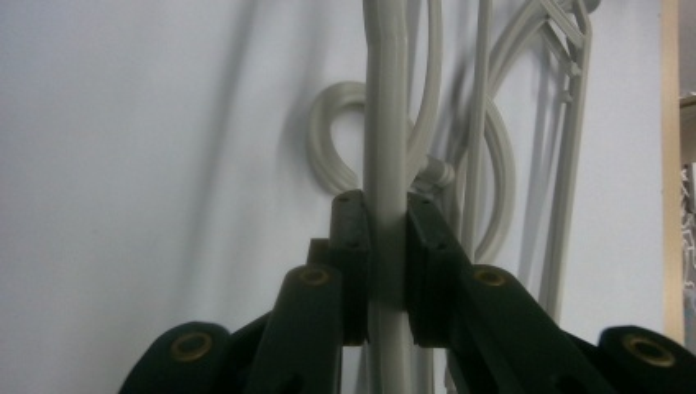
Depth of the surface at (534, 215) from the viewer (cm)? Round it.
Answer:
26 centimetres
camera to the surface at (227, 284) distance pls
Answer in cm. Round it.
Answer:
16 centimetres
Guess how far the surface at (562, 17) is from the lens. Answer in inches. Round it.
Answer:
11 inches
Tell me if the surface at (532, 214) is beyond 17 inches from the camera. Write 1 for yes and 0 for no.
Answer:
0
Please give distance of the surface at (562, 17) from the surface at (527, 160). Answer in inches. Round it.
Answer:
5 inches
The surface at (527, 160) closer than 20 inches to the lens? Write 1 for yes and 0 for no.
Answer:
1
